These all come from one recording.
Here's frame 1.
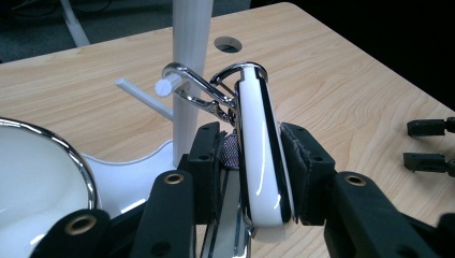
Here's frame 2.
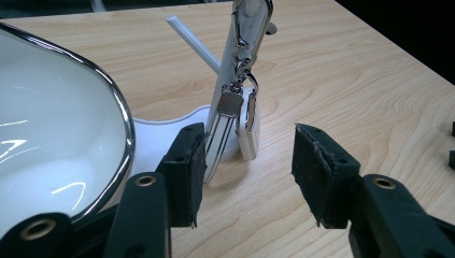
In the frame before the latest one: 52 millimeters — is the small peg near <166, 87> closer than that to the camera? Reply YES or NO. NO
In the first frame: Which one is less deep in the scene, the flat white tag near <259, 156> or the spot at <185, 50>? Of the flat white tag near <259, 156> and the spot at <185, 50>, the lower depth value goes to the flat white tag near <259, 156>.
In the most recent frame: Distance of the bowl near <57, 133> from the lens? The bowl near <57, 133> appears at a camera distance of 170 millimeters.
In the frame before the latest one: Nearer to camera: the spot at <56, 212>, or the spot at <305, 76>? Comparing the spot at <56, 212> with the spot at <305, 76>, the nearer to the camera is the spot at <56, 212>.
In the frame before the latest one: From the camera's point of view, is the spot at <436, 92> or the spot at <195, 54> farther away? Comparing the spot at <436, 92> and the spot at <195, 54>, the more distant object is the spot at <436, 92>.
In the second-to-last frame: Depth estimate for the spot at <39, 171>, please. The spot at <39, 171> has a depth from the camera of 177 millimeters.
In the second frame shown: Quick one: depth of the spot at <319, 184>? The camera's distance to the spot at <319, 184> comes out to 81 millimeters.
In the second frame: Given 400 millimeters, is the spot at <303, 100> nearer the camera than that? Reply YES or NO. YES
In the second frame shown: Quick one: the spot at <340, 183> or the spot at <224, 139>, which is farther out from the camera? Of the pair the spot at <224, 139> and the spot at <340, 183>, the one farther out is the spot at <224, 139>.
